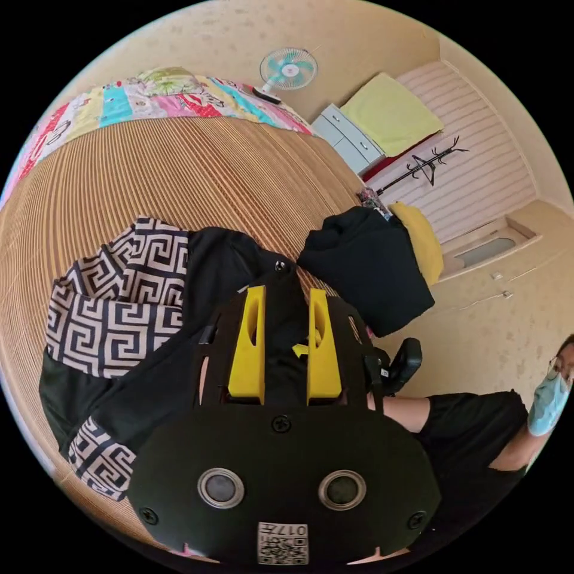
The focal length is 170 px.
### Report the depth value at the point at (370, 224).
approximately 381 mm

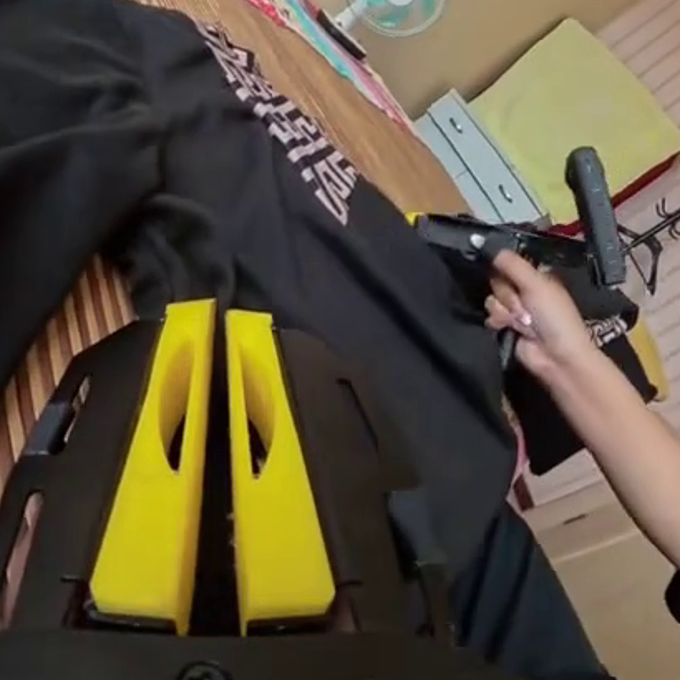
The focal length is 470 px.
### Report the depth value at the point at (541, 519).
approximately 2743 mm

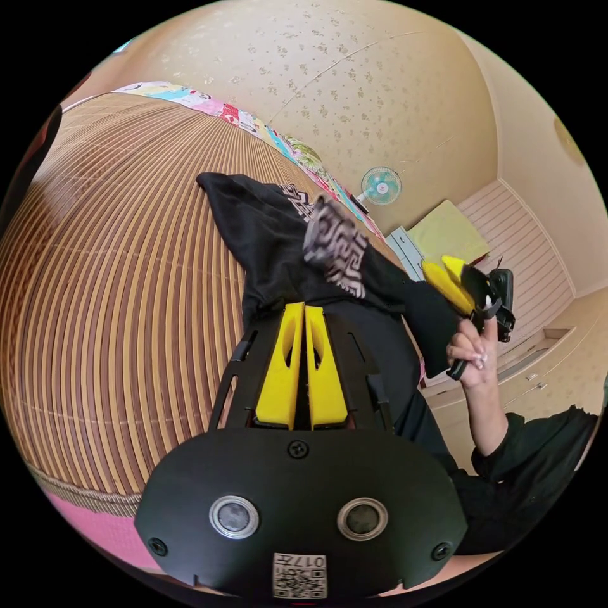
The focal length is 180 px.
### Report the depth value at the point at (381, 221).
approximately 2383 mm

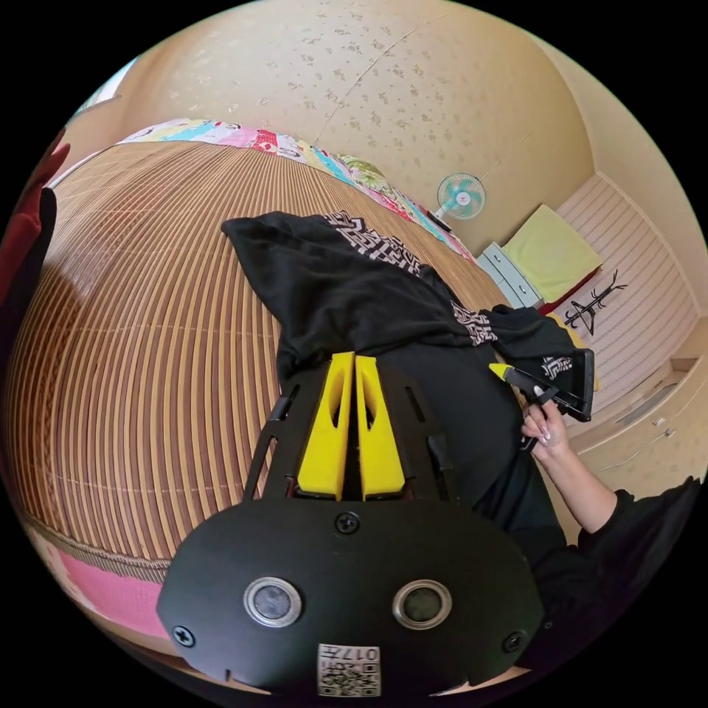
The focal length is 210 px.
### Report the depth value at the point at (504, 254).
approximately 2058 mm

